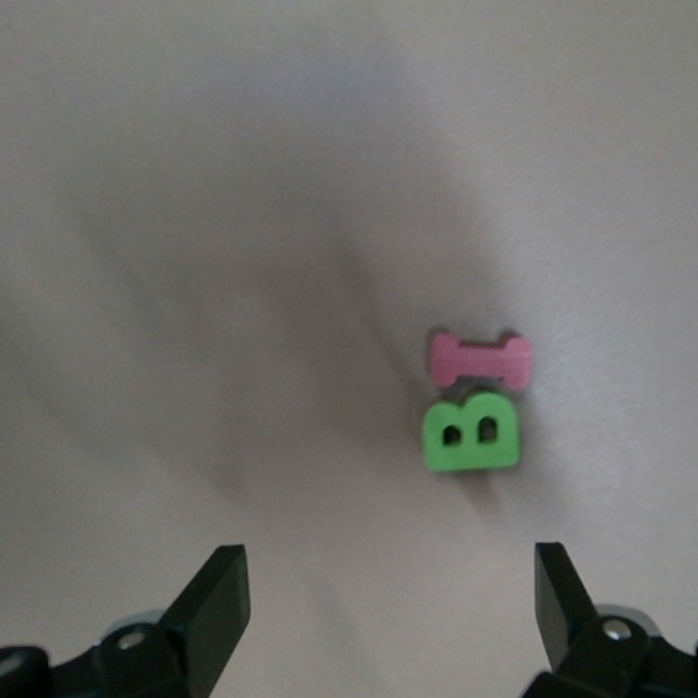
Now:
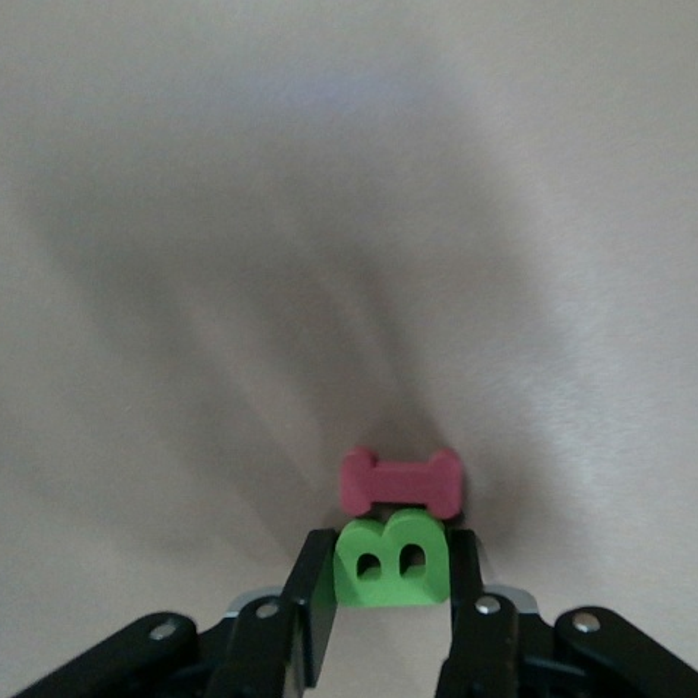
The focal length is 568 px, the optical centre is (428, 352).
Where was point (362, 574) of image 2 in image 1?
[446, 442]
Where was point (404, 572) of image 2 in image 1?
[481, 440]
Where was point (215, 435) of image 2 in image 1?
[320, 323]
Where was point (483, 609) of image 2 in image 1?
on the gripper
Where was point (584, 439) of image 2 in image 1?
[634, 324]
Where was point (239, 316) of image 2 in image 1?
[340, 219]
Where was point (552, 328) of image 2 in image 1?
[607, 228]
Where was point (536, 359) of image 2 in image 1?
[593, 255]
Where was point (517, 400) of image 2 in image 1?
[577, 290]
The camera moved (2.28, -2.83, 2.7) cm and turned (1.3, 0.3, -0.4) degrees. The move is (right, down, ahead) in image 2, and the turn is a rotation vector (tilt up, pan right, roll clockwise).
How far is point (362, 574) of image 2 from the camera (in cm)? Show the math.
Match in image 1: (446, 442)
Lens distortion: small
Without the rotation = (446, 442) rotated by (-1.3, -0.3, 0.4) degrees = (442, 455)
Parallax in y = 455 − 574 = -119 px
Pixels from centre = 455 − 352 = 103 px
Depth = (focal length × move down − pixels from centre × move ahead) ÷ parallax = (568 × (-2.83) − 103 × 2.7) ÷ (-119) = (-1607.44 − 278.1) ÷ (-119) = -1885.54 ÷ (-119) = 15.8 cm
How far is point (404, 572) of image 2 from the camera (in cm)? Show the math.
Match in image 1: (481, 440)
Lens distortion: small
Without the rotation = (481, 440) rotated by (-1.3, -0.3, 0.4) degrees = (478, 454)
Parallax in y = 454 − 572 = -118 px
Pixels from centre = 454 − 352 = 102 px
Depth = (focal length × move down − pixels from centre × move ahead) ÷ parallax = (568 × (-2.83) − 102 × 2.7) ÷ (-118) = (-1607.44 − 275.4) ÷ (-118) = -1882.84 ÷ (-118) = 16.0 cm
